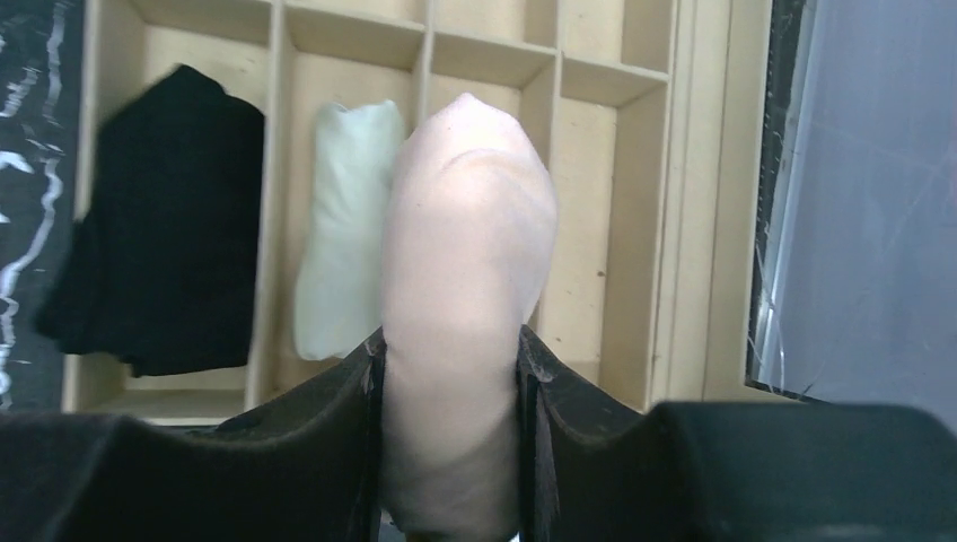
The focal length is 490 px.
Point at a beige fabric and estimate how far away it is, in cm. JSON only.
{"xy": [473, 206], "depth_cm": 11.3}
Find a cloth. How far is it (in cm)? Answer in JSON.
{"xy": [148, 304], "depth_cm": 15.9}
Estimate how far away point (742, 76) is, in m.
0.233
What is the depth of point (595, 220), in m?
0.273
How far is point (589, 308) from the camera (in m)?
0.273
